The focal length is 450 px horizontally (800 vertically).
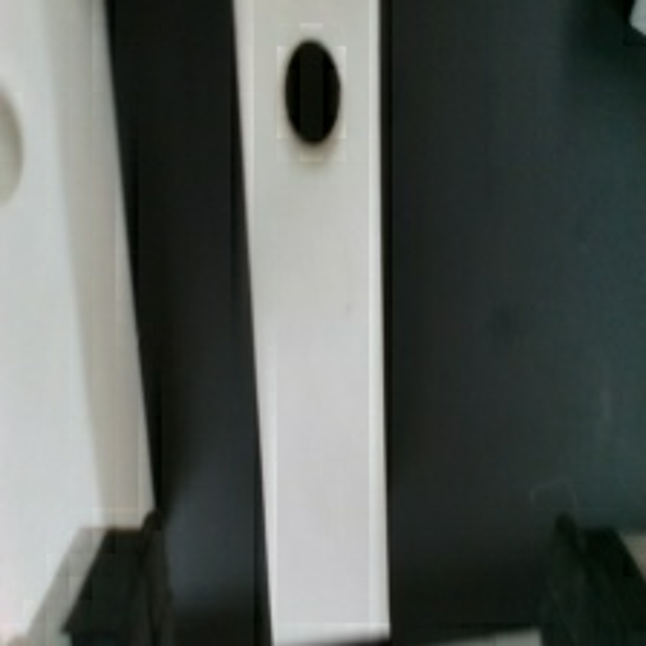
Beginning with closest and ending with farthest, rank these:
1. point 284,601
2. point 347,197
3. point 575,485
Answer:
point 347,197 → point 284,601 → point 575,485

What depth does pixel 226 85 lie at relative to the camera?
0.128 m

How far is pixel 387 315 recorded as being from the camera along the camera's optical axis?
14.0 cm

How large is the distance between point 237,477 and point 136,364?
3.7 cm

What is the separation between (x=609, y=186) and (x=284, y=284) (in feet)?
0.324

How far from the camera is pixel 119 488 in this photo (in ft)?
0.429

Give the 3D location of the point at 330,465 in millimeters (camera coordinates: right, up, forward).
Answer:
(1, -22, 118)

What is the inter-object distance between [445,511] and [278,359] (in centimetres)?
7.2

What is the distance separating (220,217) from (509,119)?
0.085 metres

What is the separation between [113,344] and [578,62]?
0.454ft

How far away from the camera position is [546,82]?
130 mm

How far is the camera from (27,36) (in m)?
0.103

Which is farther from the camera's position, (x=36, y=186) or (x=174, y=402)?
(x=174, y=402)

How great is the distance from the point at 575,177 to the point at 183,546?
13.8 centimetres

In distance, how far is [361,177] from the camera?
104 mm

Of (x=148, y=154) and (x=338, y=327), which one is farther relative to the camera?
(x=148, y=154)

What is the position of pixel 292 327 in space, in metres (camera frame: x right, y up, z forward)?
(-0.008, -0.001, 0.110)

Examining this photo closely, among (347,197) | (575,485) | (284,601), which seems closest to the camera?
(347,197)

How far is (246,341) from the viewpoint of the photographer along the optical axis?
5.52 inches

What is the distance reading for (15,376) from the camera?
11.6cm

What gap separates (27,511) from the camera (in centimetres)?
12.2

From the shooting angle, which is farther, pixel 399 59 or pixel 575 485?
pixel 575 485

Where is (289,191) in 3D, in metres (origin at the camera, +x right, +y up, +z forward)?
(-0.009, 0.016, 0.104)
